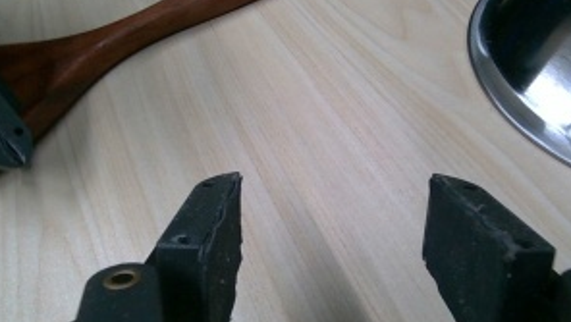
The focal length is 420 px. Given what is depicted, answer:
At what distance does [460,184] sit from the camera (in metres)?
0.089

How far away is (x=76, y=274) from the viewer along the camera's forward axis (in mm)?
143

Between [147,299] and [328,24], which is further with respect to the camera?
[328,24]

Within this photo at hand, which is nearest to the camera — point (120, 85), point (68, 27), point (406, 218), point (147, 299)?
point (147, 299)

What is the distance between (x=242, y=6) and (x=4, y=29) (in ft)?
0.428

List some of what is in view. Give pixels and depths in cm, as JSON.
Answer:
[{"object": "dark wooden spatula", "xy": [66, 58], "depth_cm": 19.1}]

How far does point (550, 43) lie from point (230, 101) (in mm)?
135

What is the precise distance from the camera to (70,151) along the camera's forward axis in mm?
175

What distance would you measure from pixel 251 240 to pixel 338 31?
110 mm

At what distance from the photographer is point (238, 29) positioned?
8.14 inches

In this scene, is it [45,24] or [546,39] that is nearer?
[546,39]

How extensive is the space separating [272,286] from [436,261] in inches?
2.30

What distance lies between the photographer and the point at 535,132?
0.153 metres

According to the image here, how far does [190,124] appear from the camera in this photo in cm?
17.6

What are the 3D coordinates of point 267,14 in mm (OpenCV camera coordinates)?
(-9, -73, 211)

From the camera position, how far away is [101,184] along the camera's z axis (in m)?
0.163

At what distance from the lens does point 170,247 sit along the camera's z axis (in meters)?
0.067

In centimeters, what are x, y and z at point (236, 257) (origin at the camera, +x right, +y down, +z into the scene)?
(-1.0, 2.0, 8.7)
